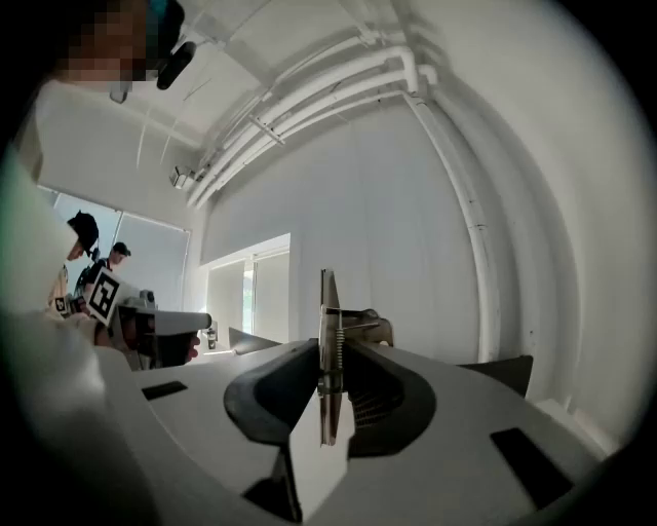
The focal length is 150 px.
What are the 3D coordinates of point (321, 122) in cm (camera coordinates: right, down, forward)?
(-8.5, -147.6, 134.7)

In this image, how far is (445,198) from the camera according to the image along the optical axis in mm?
680

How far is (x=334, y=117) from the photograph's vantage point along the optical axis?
4.101 ft

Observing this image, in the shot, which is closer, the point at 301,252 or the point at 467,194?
the point at 467,194

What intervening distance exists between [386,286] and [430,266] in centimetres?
24.1

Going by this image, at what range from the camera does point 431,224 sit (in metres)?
0.701

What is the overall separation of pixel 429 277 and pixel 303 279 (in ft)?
2.523

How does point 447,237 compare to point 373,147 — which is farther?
point 373,147

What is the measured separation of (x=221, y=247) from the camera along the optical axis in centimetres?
204.0

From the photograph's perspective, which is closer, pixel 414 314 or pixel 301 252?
pixel 414 314

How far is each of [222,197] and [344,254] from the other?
3.007 meters

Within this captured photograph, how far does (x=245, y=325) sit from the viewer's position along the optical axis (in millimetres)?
1640

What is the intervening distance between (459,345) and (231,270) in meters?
2.571

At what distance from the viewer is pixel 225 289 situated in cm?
208.3

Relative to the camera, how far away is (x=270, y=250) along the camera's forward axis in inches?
63.19

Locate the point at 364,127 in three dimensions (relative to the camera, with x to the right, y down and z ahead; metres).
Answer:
(0.294, -1.102, 1.048)

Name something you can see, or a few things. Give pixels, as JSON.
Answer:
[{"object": "metal spring", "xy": [340, 344]}]

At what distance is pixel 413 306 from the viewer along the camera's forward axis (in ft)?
2.240
